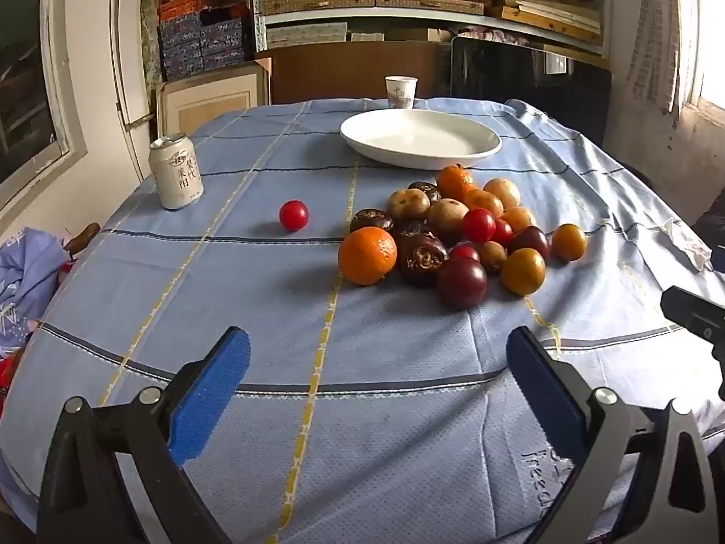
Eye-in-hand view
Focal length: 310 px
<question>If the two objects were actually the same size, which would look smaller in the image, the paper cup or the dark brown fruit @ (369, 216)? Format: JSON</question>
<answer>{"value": "the paper cup"}</answer>
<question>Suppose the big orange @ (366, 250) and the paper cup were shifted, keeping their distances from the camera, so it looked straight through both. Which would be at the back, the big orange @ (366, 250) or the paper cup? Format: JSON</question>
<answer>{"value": "the paper cup"}</answer>
